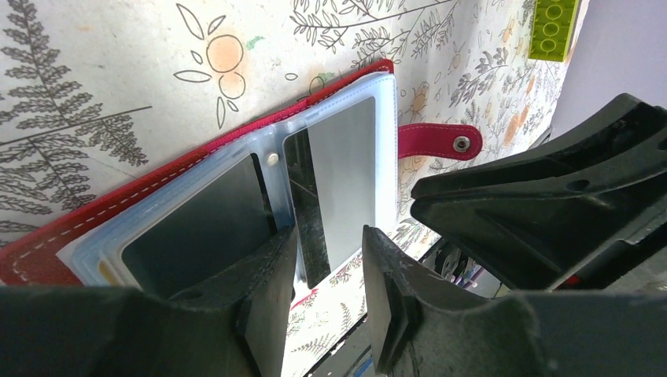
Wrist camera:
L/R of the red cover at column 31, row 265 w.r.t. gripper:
left
